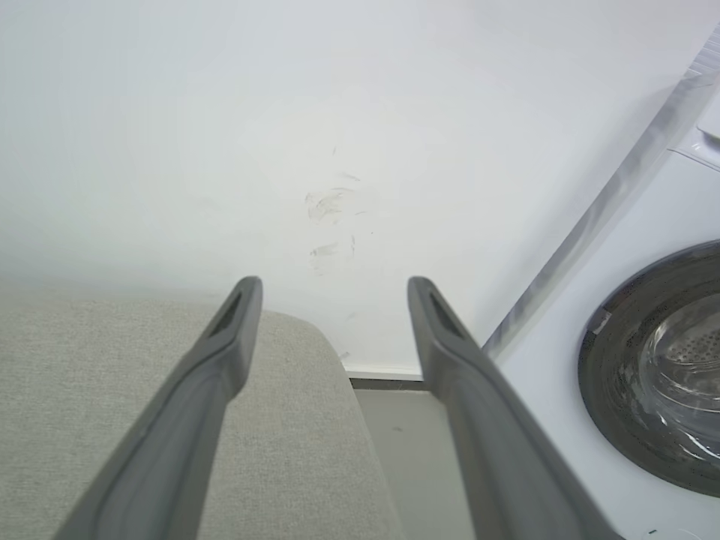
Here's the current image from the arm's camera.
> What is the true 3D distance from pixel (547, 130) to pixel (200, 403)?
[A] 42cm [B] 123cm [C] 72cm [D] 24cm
C
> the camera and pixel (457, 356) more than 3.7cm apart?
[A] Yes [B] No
A
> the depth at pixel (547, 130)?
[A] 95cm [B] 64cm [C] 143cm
B
